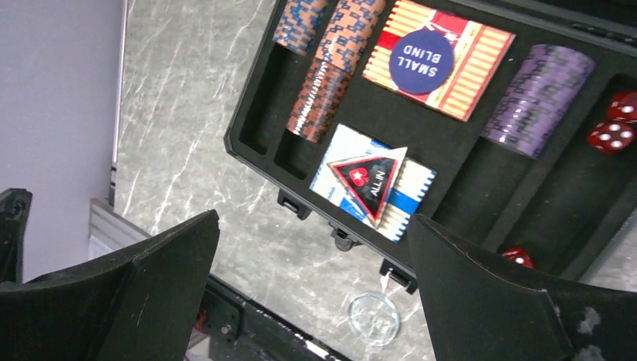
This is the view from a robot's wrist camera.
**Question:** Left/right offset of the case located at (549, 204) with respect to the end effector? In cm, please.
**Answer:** Right 17.3 cm.

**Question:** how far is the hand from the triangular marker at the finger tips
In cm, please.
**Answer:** About 12.3 cm.

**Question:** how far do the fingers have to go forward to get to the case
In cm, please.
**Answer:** About 5.9 cm.

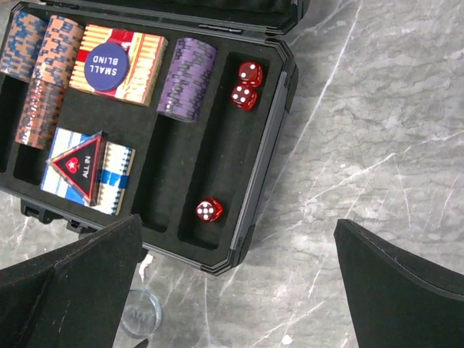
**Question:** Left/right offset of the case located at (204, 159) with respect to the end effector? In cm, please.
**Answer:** Left 3.6 cm.

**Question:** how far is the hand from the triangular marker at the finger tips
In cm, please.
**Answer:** About 22.8 cm.

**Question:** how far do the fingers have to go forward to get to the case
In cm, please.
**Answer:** About 13.1 cm.

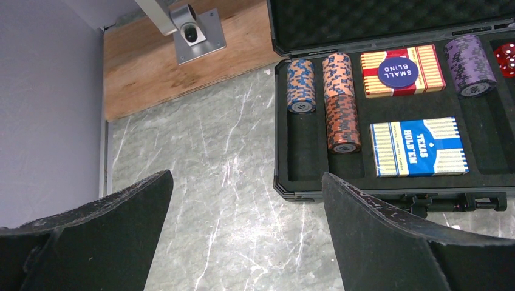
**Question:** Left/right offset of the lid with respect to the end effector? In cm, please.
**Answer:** Right 9.0 cm.

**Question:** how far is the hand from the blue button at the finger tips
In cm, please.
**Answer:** About 28.5 cm.

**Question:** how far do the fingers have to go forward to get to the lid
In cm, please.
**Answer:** About 30.6 cm.

